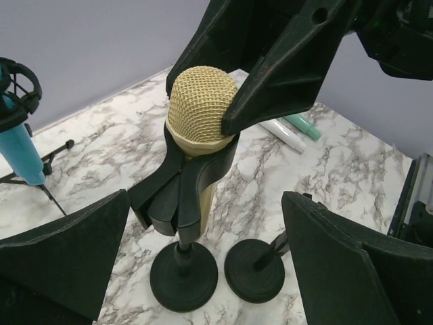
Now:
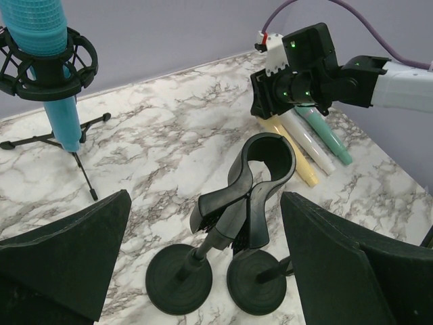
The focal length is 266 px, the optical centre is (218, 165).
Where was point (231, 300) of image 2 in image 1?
[233, 293]
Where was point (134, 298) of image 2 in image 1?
[137, 317]
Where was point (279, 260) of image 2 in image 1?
[269, 243]
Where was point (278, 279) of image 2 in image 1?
[274, 262]
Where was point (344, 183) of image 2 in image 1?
[318, 157]
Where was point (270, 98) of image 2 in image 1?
hidden
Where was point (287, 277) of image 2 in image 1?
[283, 258]
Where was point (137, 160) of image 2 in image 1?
[110, 180]
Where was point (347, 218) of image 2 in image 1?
[327, 189]
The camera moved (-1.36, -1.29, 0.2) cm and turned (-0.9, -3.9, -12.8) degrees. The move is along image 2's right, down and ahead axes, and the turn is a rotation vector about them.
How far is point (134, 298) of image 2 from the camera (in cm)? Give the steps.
Same point in image 1: (137, 317)
Lens distortion: small
Corrected for the turn = (137, 317) rotated by (0.9, 3.9, 12.8) degrees = (127, 289)
Shift in y = 289 - 298 = -9 px, too small to triangulate
Estimated depth ≈ 40.7 cm
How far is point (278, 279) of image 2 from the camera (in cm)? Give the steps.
Same point in image 1: (274, 262)
Lens distortion: small
Corrected for the turn = (274, 262) rotated by (0.9, 3.9, 12.8) degrees = (270, 271)
Shift in x = 270 - 278 = -8 px, too small to triangulate
Estimated depth ≈ 47.1 cm
